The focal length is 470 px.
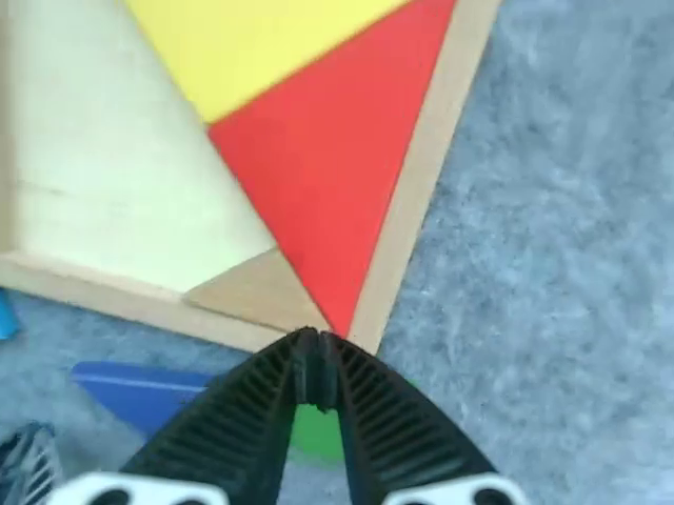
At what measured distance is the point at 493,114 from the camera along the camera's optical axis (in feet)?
0.401

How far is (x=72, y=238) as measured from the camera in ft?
0.460

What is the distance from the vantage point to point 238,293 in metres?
0.136

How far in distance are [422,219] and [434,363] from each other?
2.05 inches

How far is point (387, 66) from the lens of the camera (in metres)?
0.110

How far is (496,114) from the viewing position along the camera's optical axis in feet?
0.401

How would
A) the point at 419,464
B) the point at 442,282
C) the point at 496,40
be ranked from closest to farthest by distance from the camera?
1. the point at 419,464
2. the point at 496,40
3. the point at 442,282

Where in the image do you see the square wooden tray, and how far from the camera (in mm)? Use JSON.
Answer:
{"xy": [422, 189], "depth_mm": 122}

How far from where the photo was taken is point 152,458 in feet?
0.261

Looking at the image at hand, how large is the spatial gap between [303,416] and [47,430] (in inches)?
3.47

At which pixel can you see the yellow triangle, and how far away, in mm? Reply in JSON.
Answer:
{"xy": [242, 43], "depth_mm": 110}

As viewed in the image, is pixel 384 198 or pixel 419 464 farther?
pixel 384 198

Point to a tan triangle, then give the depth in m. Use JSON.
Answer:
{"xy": [258, 288], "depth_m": 0.136}

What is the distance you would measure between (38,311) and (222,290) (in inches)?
2.62

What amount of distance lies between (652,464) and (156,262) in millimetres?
174

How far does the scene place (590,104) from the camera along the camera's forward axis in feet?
0.394

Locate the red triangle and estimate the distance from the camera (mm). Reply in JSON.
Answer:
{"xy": [338, 178], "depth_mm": 121}

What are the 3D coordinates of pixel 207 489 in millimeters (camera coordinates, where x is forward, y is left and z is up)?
(74, 22, -37)

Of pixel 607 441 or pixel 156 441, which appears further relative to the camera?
pixel 607 441

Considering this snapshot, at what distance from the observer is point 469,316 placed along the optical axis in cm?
14.4

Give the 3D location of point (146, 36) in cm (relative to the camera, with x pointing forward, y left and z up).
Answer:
(11.8, 5.0, 5.3)
